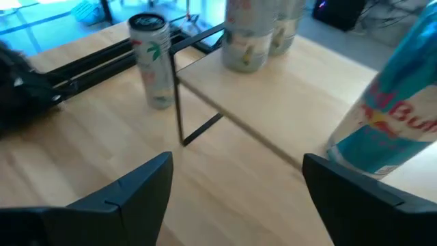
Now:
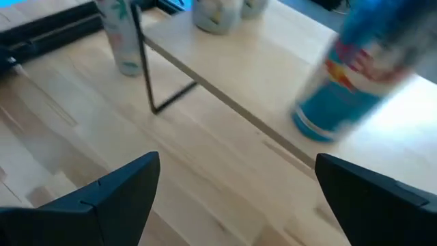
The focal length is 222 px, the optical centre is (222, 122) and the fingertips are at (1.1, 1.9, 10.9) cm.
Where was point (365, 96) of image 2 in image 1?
[406, 143]
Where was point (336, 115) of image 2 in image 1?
[375, 158]
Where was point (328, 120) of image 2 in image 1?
[366, 161]
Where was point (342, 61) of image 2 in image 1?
[380, 107]
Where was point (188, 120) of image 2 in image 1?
[216, 152]
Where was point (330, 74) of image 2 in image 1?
[366, 119]
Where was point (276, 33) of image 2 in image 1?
[302, 68]
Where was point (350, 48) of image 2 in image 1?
[389, 97]
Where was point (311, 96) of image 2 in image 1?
[347, 136]
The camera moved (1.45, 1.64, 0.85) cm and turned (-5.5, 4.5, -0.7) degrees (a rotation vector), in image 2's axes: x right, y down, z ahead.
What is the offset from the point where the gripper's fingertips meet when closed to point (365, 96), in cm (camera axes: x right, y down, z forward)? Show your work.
In image 1: (406, 143)
Lens distortion: small
Corrected for the turn = (406, 143) rotated by (5.5, -4.5, 0.7) degrees = (377, 123)
Disparity in y = 123 - 96 = 27 px
Pixels from centre = 123 - 122 = 1 px
Depth = (focal length * move down - pixels from centre * move ahead) / disparity = (222 * 1.64 - 1 * 0.85) / 27 = (364.08 - 0.85) / 27 = 363.23 / 27 = 13.5 cm
Right of the camera = (x - centre x) * depth / focal length = (365 - 222) * 13.5 / 222 = 8.7 cm
Down from the camera = (y - centre y) * depth / focal length = (96 - 122) * 13.5 / 222 = -1.6 cm
Offset = (right, down, depth) - fingertips = (8.7, -1.6, 13.5) - (1.1, 1.9, 10.9) = (7.6, -3.5, 2.6) cm
Between the fingers? no
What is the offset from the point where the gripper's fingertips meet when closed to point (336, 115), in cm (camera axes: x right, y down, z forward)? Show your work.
In image 1: (375, 158)
Lens distortion: small
Corrected for the turn = (375, 158) rotated by (5.5, -4.5, 0.7) degrees = (349, 137)
Disparity in y = 137 - 115 = 22 px
Pixels from centre = 137 - 122 = 15 px
Depth = (focal length * move down - pixels from centre * move ahead) / disparity = (222 * 1.64 - 15 * 0.85) / 22 = (364.08 - 12.75) / 22 = 351.33 / 22 = 16.0 cm
Right of the camera = (x - centre x) * depth / focal length = (336 - 222) * 16.0 / 222 = 8.2 cm
Down from the camera = (y - centre y) * depth / focal length = (115 - 122) * 16.0 / 222 = -0.5 cm
Offset = (right, down, depth) - fingertips = (8.2, -0.5, 16.0) - (1.1, 1.9, 10.9) = (7.1, -2.4, 5.1) cm
Between the fingers? no
